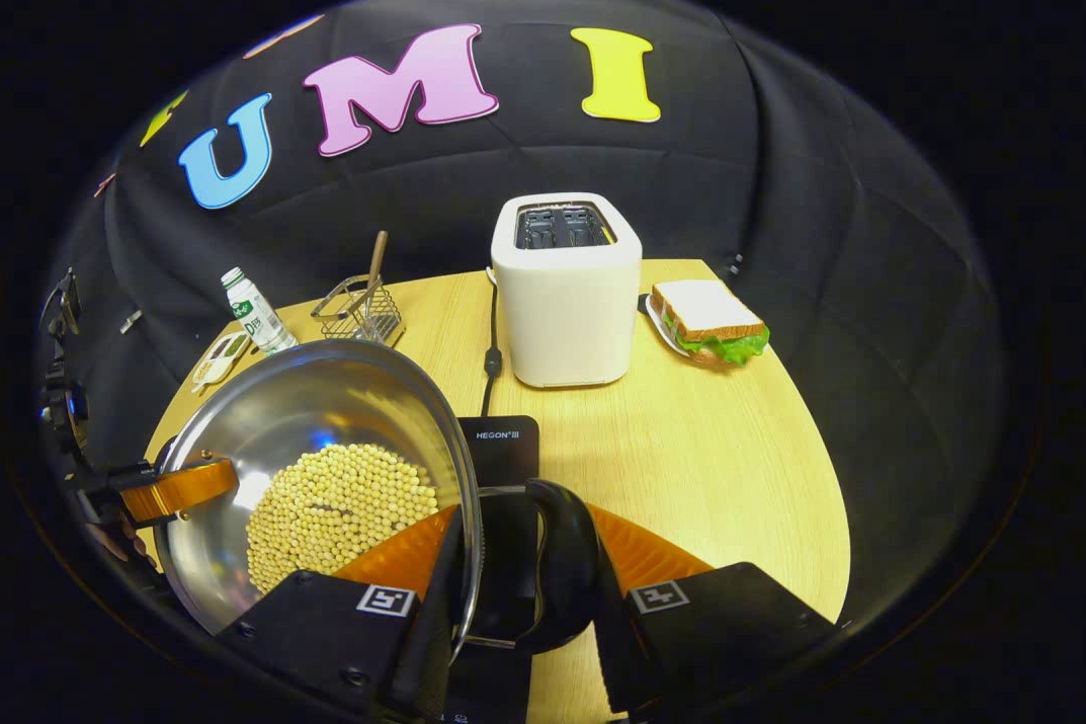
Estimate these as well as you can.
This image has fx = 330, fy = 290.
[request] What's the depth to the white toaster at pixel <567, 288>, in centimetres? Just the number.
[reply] 23.0
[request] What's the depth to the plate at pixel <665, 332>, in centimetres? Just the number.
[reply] 34.1
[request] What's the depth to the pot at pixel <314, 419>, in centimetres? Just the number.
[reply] 20.8
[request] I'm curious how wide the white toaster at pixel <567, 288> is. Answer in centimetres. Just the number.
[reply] 11.0
